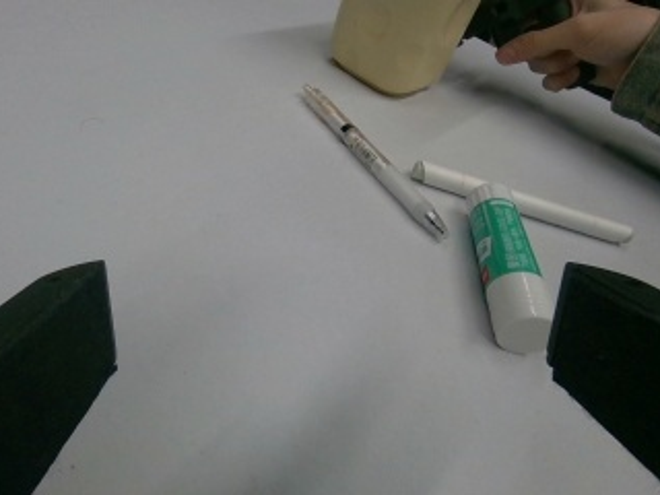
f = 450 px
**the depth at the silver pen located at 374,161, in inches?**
10.5 in

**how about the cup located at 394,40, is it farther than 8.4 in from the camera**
yes

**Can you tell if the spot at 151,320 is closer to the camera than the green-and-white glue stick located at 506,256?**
yes

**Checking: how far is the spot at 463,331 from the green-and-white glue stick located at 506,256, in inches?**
1.6 in

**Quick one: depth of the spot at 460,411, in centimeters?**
17.6 cm

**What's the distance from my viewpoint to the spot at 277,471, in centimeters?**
13.8 cm

